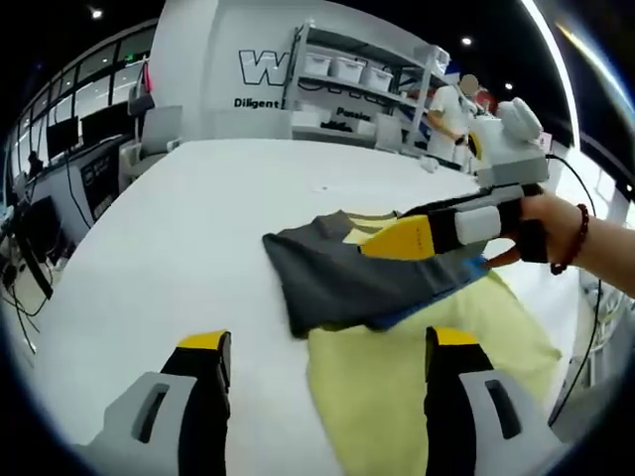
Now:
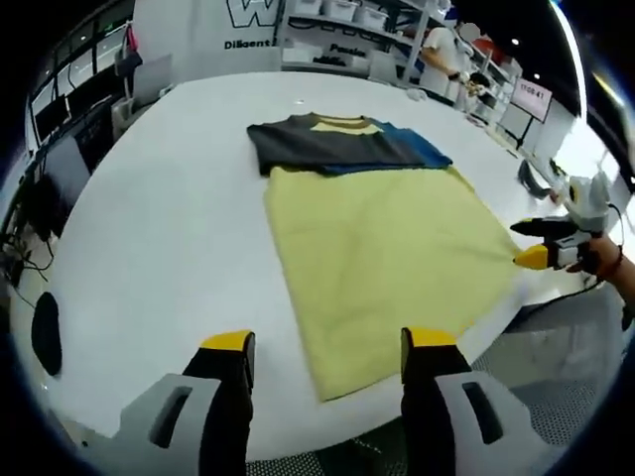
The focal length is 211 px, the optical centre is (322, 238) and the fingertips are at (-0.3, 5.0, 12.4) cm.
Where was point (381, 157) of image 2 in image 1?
[433, 286]
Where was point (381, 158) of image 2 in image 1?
[433, 287]
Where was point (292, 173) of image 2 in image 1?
[335, 332]
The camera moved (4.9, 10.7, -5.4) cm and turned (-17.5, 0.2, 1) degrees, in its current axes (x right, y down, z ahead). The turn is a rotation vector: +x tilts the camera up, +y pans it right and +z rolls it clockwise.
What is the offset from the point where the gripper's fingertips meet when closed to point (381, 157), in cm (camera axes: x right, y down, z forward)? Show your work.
Match in image 1: (433, 286)
Lens distortion: too large to triangulate
Depth by eye ≈ 30.4 cm
Right of the camera ≈ 9.2 cm
Down from the camera ≈ -12.7 cm
Offset = (right, down, depth) - fingertips = (9.2, -12.7, 30.4) - (-0.3, 5.0, 12.4) = (9.5, -17.7, 18.0) cm
Between the fingers? no
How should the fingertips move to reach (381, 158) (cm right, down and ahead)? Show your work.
Match in image 1: (433, 287)
Lens distortion: too large to triangulate
Depth by eye ≈ 30.1 cm
Right of the camera ≈ 9.1 cm
Down from the camera ≈ -12.4 cm
Offset = (right, down, depth) - fingertips = (9.1, -12.4, 30.1) - (-0.3, 5.0, 12.4) = (9.4, -17.4, 17.7) cm
Between the fingers? no
